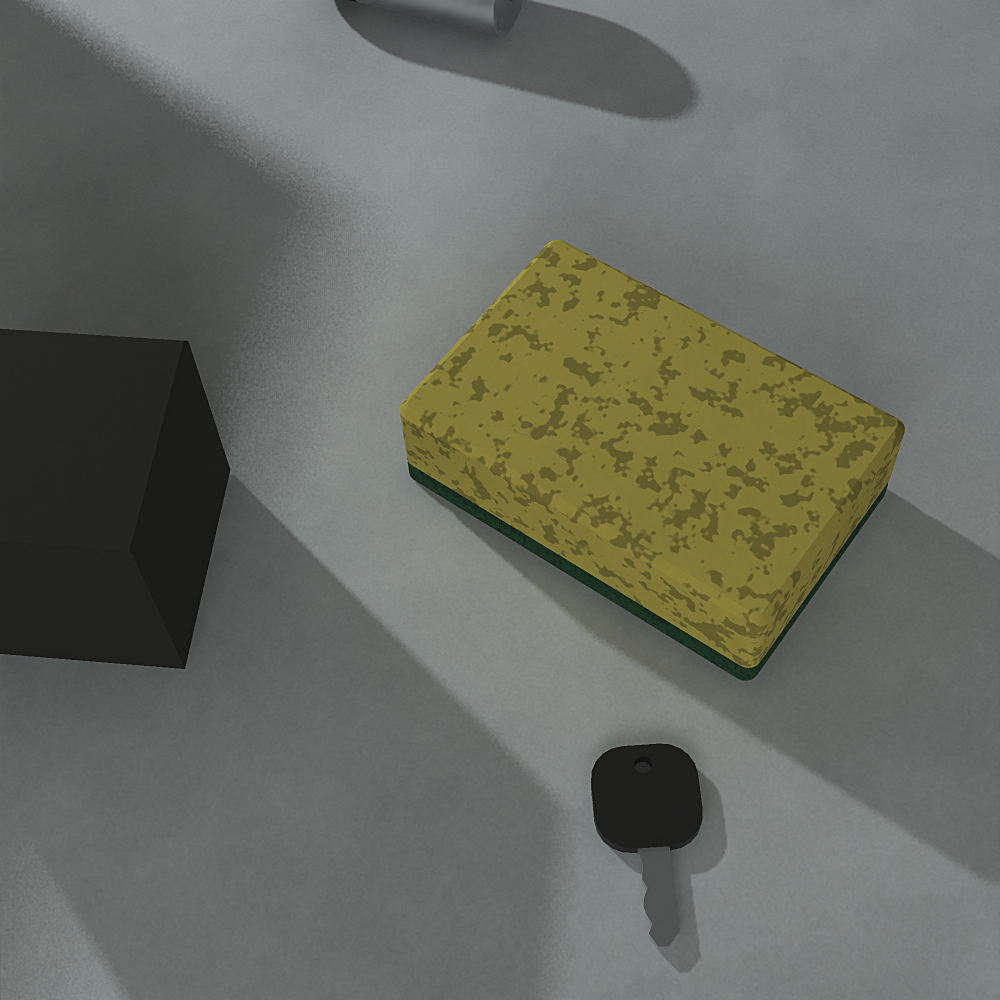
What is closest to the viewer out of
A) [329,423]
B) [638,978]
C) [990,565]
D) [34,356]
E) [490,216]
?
[638,978]

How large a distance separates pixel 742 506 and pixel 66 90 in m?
0.255

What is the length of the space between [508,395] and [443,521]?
0.039m

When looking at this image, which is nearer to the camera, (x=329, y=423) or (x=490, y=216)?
(x=329, y=423)

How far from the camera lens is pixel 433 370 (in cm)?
39.5

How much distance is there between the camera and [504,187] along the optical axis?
46.5 centimetres

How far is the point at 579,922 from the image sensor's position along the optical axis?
0.353 meters

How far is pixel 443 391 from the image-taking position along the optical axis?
0.390m

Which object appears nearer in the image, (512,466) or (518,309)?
(512,466)

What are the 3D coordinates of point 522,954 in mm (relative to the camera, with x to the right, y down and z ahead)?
(5, 98, 350)

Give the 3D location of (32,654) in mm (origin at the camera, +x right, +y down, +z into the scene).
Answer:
(-112, 37, 389)

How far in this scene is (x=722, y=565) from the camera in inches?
14.28

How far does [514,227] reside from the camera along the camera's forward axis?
0.457m

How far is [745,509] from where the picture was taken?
1.215 feet

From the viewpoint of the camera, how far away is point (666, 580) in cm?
36.6

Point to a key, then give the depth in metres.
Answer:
(649, 820), 0.361 metres

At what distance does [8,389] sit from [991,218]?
268 millimetres

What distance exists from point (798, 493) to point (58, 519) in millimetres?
165
